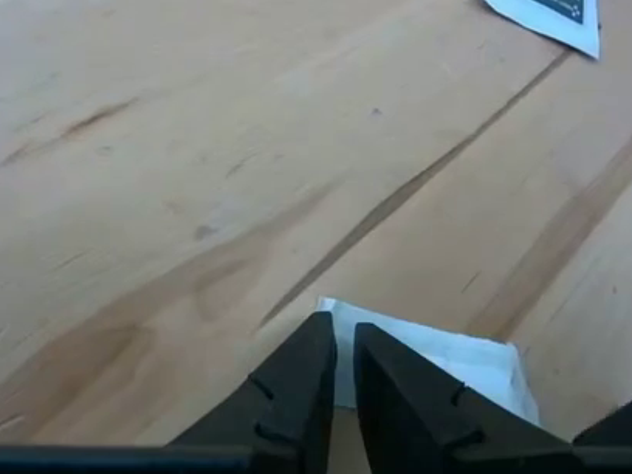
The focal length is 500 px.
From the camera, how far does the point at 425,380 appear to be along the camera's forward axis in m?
0.078

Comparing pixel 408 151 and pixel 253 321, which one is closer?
pixel 253 321

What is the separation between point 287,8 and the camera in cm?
13.0

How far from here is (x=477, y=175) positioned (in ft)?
0.455

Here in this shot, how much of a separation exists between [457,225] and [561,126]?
0.056 meters

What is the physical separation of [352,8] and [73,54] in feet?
0.242

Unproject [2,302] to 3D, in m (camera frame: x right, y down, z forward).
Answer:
(-0.056, 0.012, 0.086)

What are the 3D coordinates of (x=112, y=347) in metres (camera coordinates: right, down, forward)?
(-0.038, 0.021, 0.091)

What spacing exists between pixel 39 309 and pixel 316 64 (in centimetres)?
8.6

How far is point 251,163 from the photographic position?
113 mm

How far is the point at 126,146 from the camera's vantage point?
0.103 meters

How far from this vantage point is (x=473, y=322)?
0.124m

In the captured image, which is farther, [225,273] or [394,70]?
[394,70]

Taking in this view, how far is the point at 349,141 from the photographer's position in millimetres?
125

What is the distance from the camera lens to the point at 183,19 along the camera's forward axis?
11.7cm

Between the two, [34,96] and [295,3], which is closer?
[34,96]

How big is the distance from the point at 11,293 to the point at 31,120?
0.035 meters

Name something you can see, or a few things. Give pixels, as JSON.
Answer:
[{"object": "flat white packet", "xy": [445, 361]}]
